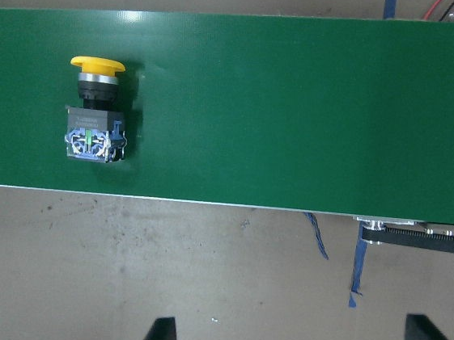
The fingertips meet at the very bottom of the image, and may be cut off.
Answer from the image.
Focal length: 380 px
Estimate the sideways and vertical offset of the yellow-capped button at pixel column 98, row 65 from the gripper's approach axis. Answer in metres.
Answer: left 0.135 m / up 0.137 m
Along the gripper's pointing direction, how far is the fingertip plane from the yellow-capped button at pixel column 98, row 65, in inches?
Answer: ~5.5 in
